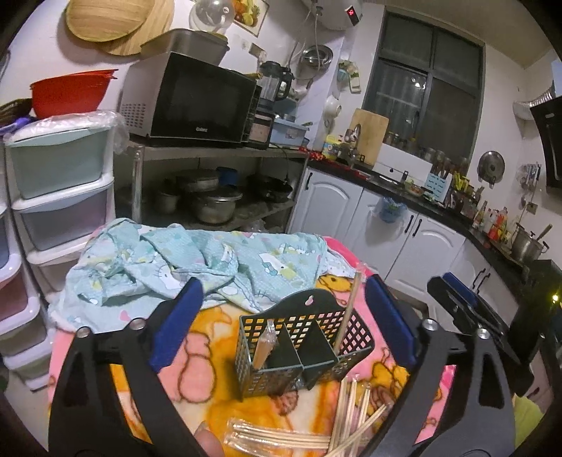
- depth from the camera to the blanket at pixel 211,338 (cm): 31.1
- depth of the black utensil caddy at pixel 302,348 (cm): 29.2
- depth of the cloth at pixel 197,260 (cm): 40.6
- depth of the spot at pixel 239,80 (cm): 62.9
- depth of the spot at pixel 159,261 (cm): 38.9
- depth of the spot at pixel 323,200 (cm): 148.3
